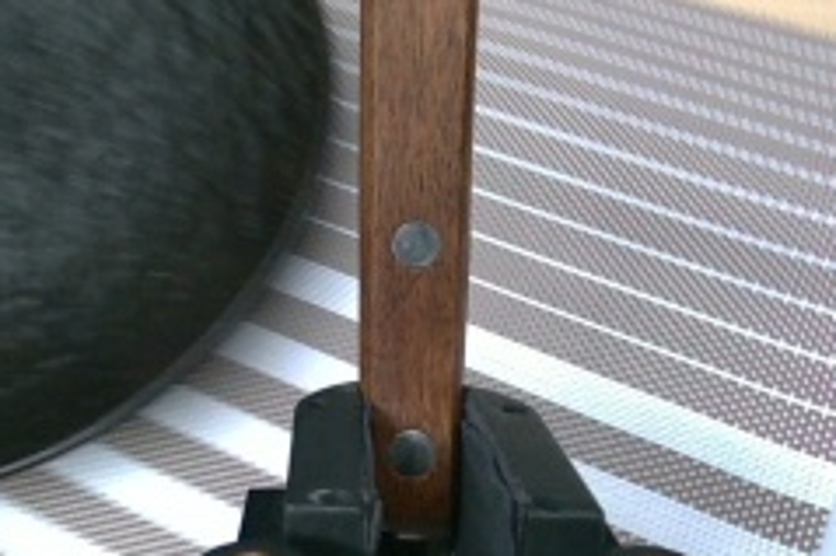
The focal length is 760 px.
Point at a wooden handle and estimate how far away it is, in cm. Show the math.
Position in the image: (411, 103)
Opposite edges: (362, 253), (466, 253)
Apparent span = 466 - 362 = 104 px
True span ≈ 1.2 cm
Depth = focal length * true span / apparent span = 760 * 1.2 / 104 = 8.8 cm
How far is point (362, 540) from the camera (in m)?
0.072
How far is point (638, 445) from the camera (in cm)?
17.9
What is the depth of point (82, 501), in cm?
18.9
